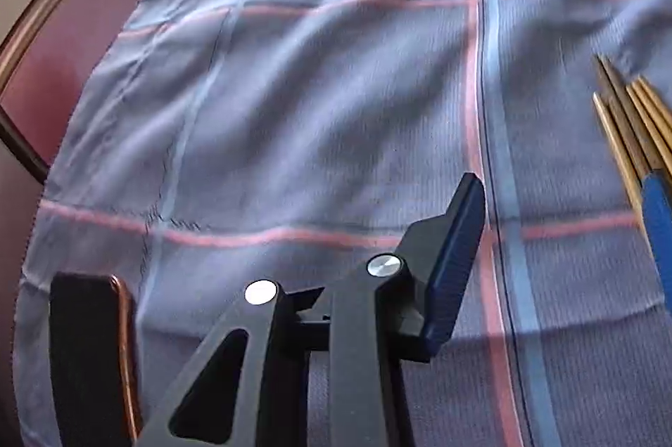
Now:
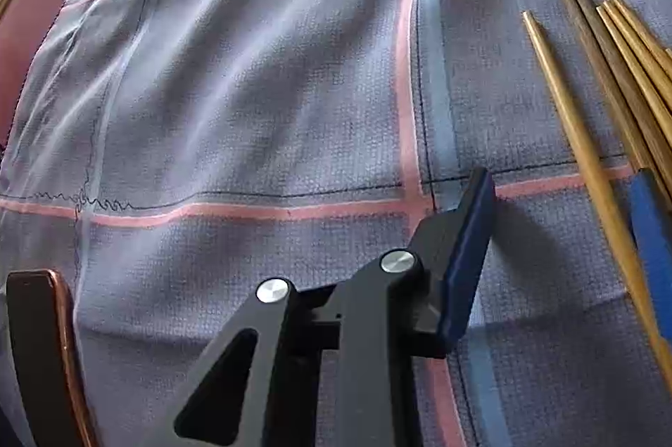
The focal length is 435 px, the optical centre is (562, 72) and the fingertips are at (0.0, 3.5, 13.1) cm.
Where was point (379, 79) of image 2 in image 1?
[451, 139]
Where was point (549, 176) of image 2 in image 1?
[589, 220]
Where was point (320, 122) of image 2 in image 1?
[400, 171]
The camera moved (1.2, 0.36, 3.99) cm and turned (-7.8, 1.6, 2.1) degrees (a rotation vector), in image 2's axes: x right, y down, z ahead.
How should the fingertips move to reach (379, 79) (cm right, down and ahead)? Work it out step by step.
Same point in image 1: (451, 139)
Lens distortion: too large to triangulate
Depth by eye ~ 14.1 cm
Right of the camera ~ -6.3 cm
Down from the camera ~ 0.2 cm
From the fingertips = (right, down, depth) - fingertips = (-6.3, 0.2, 14.1) - (0.0, 3.5, 13.1) = (-6.3, -3.3, 1.0) cm
Between the fingers? no
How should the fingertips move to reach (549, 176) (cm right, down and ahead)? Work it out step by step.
Same point in image 1: (589, 220)
Lens distortion: too large to triangulate
Depth by eye ~ 12.9 cm
Right of the camera = (x - centre x) * depth / focal length = (549 - 562) * 12.9 / 435 = -0.4 cm
Down from the camera = (y - centre y) * depth / focal length = (176 - 72) * 12.9 / 435 = 3.1 cm
From the fingertips = (right, down, depth) - fingertips = (-0.4, 3.1, 12.9) - (0.0, 3.5, 13.1) = (-0.4, -0.4, -0.2) cm
Between the fingers? yes
